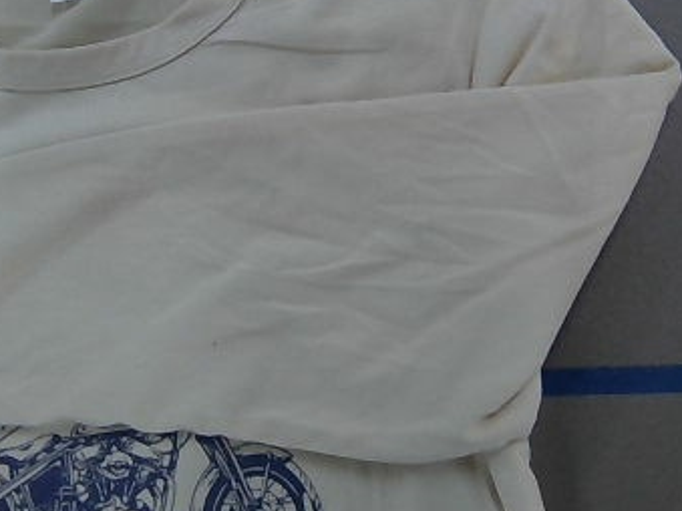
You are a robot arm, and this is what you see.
Input: Is it the spot at pixel (99, 19) or the spot at pixel (668, 447) that's closer to the camera?
Output: the spot at pixel (668, 447)
Input: Please verify whether the lens is less than 200 millimeters from the spot at pixel (169, 270).
Output: no
Input: Estimate the camera's range to the spot at pixel (210, 39).
Output: roughly 390 millimeters
Input: For this image, determine the depth of the spot at pixel (248, 216).
Output: roughly 372 millimeters
